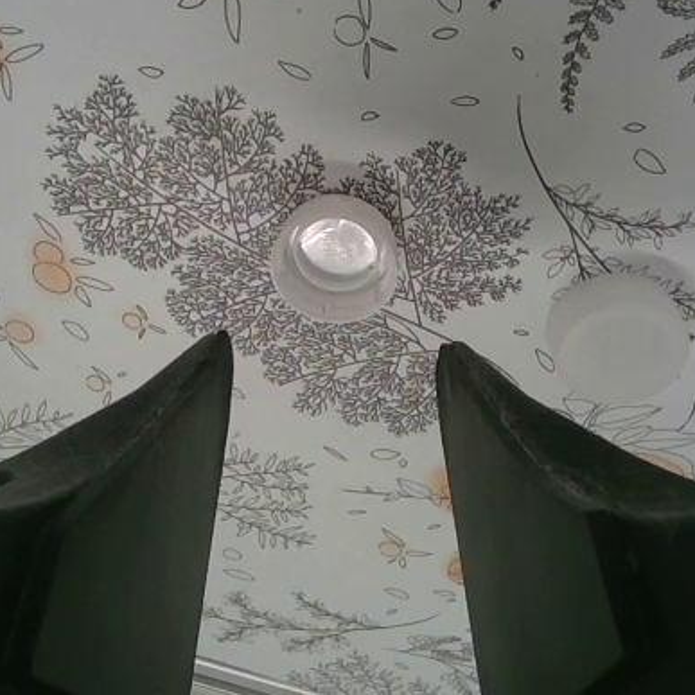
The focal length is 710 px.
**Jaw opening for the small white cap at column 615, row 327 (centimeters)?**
~3.1 cm

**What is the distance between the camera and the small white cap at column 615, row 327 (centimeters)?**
~16.7 cm

